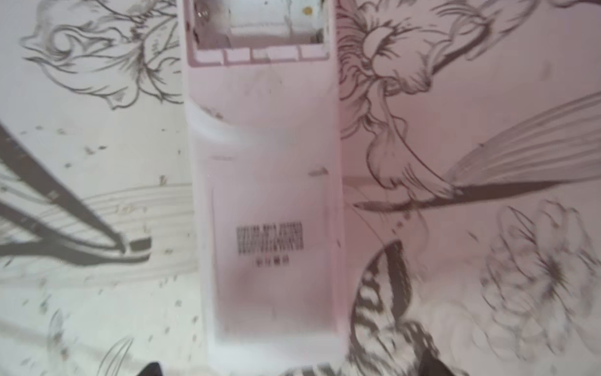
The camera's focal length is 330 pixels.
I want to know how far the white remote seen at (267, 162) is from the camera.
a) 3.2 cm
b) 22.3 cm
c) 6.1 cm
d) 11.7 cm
d
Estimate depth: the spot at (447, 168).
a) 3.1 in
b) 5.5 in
b
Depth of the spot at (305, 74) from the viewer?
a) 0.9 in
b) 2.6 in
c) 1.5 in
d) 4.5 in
d
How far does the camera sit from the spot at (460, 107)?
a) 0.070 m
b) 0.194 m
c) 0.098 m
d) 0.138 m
d
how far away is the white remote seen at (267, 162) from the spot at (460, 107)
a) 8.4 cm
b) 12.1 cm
a
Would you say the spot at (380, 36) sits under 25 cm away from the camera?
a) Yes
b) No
a
